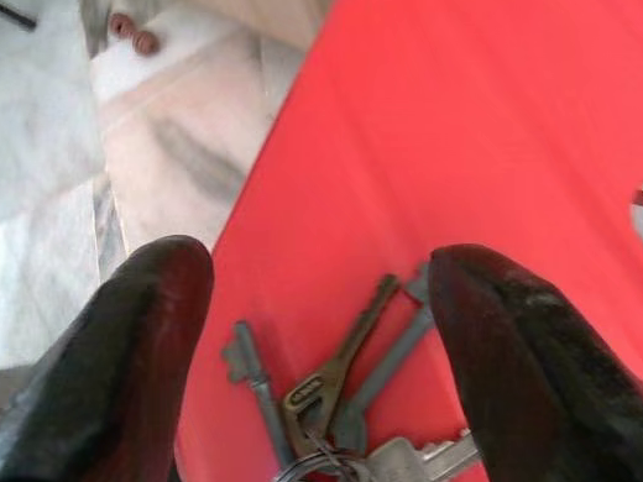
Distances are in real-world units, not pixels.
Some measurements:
1. what is distance between the spot at pixel x=340, y=401 and the spot at pixel x=393, y=414
approximately 1.4 centimetres
2. what is distance between the spot at pixel x=449, y=431 and the spot at pixel x=435, y=61
approximately 10.8 centimetres
3. what is distance between the spot at pixel x=531, y=90 and the spot at pixel x=507, y=82
approximately 0.7 centimetres
4. Who is nearer to the camera, the spot at pixel x=340, y=401 or the spot at pixel x=435, y=61?
the spot at pixel x=340, y=401
5. How far back from the lens is the spot at pixel x=393, y=414?
approximately 12.7 centimetres
6. Depth check: is the spot at pixel x=449, y=431 in front of the spot at pixel x=464, y=408 from the camera's point of view? Answer yes or no.
no
7. Find out if the spot at pixel x=507, y=82 is farther than 28 centimetres from the camera
Answer yes or no.
no
8. What distance separates the spot at pixel x=531, y=90 from the camera?
approximately 14.5 centimetres
